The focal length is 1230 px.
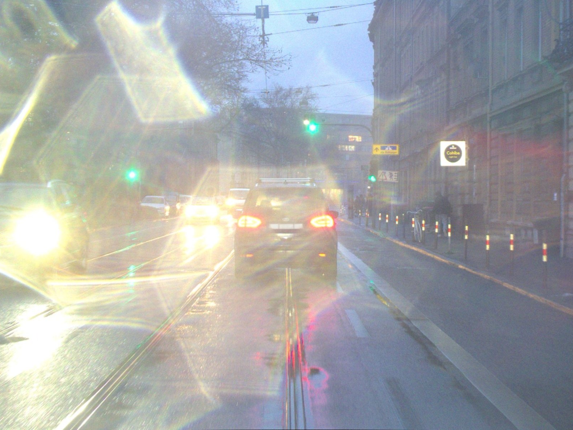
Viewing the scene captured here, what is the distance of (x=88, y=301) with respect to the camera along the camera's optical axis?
19563mm

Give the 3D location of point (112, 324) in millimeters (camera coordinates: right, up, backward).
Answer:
(-2004, -1254, -14168)

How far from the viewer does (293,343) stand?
68.7 ft

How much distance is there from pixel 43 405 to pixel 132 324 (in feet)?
17.6

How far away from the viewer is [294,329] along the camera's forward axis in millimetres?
20956

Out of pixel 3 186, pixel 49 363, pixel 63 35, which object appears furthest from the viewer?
pixel 63 35

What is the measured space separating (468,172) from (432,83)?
37.9 feet

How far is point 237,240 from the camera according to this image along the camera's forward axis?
2098 cm

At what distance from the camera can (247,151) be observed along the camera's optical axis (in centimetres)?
2841

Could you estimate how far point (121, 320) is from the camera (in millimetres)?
14371

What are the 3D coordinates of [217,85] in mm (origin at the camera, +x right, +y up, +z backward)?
(-1587, 2958, -28264)

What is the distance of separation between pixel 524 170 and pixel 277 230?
17.1 metres

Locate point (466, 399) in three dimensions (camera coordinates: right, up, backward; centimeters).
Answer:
(136, -138, -923)

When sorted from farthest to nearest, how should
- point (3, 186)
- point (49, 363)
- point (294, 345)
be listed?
point (294, 345) → point (3, 186) → point (49, 363)

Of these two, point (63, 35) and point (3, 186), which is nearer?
point (3, 186)

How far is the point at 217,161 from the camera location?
28352 millimetres

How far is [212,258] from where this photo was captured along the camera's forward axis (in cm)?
2093

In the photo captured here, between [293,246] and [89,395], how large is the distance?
38.8 feet

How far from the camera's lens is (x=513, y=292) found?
19963mm

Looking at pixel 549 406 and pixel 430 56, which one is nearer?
pixel 549 406

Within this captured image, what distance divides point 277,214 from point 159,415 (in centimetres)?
1277

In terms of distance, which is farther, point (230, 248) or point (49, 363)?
point (230, 248)

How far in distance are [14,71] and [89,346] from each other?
27143 mm
